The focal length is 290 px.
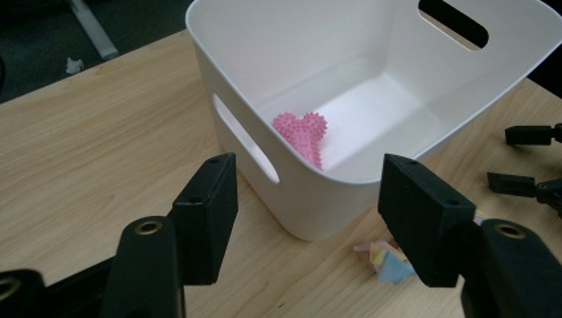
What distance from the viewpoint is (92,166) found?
0.953ft

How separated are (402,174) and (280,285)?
198 millimetres

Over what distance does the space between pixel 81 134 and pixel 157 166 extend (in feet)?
0.307

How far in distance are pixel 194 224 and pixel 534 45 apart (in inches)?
12.15

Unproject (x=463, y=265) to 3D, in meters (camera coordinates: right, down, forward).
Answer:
(0.046, 0.027, 0.071)

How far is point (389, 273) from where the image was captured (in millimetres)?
232

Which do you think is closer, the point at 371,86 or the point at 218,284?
the point at 218,284

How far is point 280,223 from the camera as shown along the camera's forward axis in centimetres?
27.8

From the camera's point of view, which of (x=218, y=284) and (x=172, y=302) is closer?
(x=172, y=302)

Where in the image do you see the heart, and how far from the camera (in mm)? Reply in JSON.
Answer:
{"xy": [301, 133], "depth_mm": 291}

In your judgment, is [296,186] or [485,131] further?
[485,131]

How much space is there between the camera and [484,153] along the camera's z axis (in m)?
0.339

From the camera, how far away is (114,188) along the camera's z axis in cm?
28.1

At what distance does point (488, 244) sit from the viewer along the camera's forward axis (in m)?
0.062

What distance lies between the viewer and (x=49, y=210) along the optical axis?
0.872ft

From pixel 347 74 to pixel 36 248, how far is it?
14.70 inches

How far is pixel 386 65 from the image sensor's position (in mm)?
375

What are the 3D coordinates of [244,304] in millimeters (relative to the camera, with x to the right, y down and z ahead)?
(-31, 122, 241)
